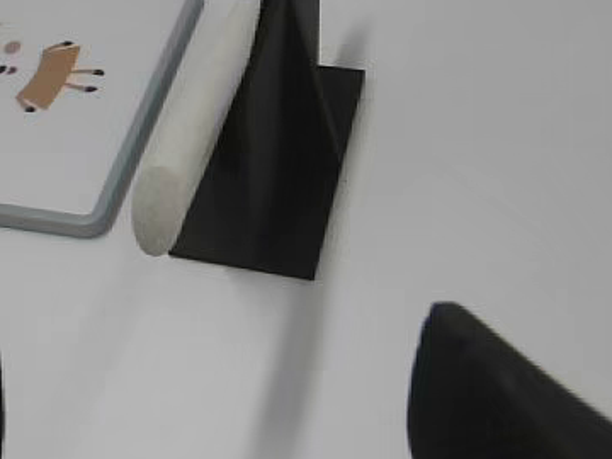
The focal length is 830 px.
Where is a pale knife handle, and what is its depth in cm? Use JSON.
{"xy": [189, 128], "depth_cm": 28.0}
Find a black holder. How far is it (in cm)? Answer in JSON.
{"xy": [260, 204], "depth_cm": 40.0}
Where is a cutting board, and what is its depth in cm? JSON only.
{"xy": [56, 60], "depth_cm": 52.7}
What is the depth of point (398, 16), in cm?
53.5
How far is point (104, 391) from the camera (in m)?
0.384
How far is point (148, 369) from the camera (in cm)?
38.9
